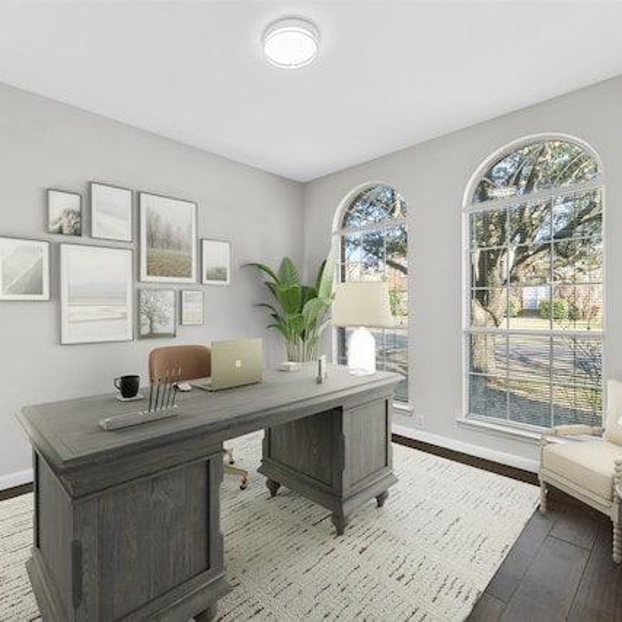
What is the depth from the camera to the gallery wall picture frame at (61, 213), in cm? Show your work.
Opposite edges: (63, 190), (63, 235)
True size across the line of sight ~ 35.0 cm
Size in pixels = 235 - 190 = 45 px
Focal length ~ 380 px
Distance from the camera = focal length * true size / size in pixels = 380 * 35.0 / 45 = 295.6 cm
